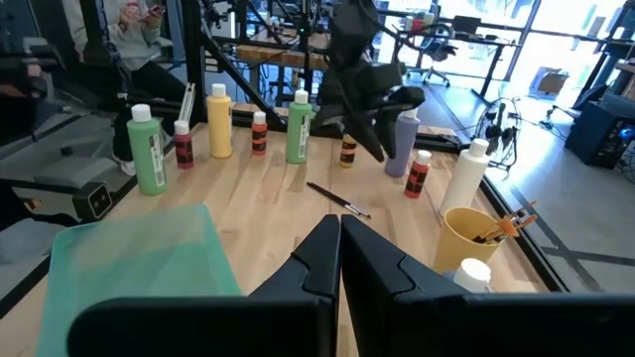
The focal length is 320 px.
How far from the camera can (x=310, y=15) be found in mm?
1754

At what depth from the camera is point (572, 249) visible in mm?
1878

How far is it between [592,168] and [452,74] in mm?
2220

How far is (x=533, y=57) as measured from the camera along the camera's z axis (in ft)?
14.046

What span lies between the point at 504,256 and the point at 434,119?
3011 millimetres

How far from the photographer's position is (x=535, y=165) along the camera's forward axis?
9.176 ft

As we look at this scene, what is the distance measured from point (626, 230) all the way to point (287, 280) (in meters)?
2.908

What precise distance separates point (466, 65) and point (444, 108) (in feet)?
3.969

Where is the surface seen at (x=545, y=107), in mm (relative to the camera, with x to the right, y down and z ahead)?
(2881, -874, 3996)

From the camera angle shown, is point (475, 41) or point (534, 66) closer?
point (475, 41)

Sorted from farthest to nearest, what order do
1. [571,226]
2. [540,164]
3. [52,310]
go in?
[540,164], [571,226], [52,310]

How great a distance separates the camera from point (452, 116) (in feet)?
11.428

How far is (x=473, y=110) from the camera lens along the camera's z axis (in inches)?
147.24

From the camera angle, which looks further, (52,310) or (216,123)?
(216,123)

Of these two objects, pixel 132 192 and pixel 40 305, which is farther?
pixel 132 192

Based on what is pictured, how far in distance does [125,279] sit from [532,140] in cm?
383.6

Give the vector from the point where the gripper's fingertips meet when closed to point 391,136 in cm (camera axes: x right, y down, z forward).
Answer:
(10.8, -8.2, 39.3)

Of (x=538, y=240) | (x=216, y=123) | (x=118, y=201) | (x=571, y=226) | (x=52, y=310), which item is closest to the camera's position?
(x=52, y=310)

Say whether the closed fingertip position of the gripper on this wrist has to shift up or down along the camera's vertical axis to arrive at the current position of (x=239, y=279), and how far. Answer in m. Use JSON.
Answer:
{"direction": "down", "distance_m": 0.125}

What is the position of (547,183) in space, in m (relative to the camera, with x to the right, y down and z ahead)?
(1.843, 0.052, 2.536)

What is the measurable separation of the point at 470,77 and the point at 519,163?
86.53 inches

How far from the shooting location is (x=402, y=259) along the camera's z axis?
2.86 inches

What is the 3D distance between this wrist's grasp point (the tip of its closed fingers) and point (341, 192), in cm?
56.0

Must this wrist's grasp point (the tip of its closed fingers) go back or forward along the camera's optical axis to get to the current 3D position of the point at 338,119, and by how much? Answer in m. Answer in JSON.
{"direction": "forward", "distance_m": 0.363}

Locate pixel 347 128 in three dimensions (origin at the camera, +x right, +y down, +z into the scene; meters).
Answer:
(0.051, -0.076, 0.503)

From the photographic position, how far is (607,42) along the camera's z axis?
3.000 metres

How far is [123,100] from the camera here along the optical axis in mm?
891
